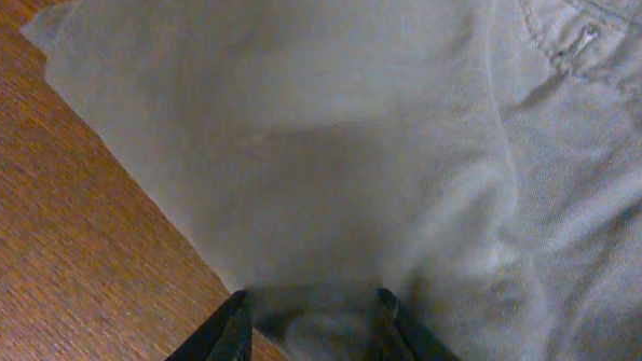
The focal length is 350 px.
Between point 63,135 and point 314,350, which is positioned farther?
point 63,135

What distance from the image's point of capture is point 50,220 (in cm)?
12.4

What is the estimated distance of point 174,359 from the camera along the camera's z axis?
5.9 cm

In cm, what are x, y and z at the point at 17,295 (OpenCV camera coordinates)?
(-10.3, 3.9, 11.5)

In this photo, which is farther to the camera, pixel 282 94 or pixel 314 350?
pixel 282 94

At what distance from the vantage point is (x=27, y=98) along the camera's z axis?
0.14m

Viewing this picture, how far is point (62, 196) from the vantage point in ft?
0.42

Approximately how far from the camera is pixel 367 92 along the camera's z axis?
0.13 m

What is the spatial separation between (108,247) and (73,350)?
0.111ft

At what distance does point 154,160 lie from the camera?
120 mm

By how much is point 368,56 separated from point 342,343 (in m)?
0.10

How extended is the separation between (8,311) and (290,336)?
0.314 ft

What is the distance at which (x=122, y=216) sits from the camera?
4.95 inches

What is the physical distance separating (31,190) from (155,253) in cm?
5.5

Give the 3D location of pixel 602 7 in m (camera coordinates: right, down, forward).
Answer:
(0.103, -0.064, 0.130)

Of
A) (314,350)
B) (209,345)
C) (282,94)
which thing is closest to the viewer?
(209,345)

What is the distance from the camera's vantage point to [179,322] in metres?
0.11

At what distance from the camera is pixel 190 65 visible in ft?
0.40

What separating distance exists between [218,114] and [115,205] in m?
0.05

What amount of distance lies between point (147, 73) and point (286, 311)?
95 mm

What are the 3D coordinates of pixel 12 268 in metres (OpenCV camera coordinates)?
(-0.107, 0.031, 0.118)

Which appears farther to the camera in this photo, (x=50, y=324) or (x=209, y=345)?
(x=50, y=324)

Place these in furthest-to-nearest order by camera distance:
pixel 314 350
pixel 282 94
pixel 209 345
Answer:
pixel 282 94, pixel 314 350, pixel 209 345
